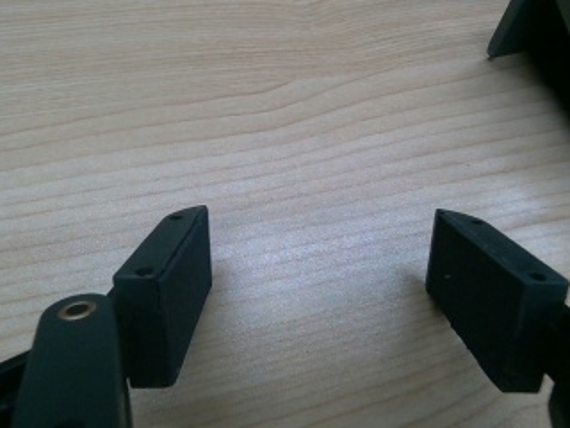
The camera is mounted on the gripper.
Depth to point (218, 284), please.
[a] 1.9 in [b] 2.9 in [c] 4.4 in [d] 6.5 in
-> c
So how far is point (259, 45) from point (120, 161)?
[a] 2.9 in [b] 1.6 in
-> a
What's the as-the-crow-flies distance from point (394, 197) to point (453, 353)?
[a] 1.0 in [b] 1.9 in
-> b
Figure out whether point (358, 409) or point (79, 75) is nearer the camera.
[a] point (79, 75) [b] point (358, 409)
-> b
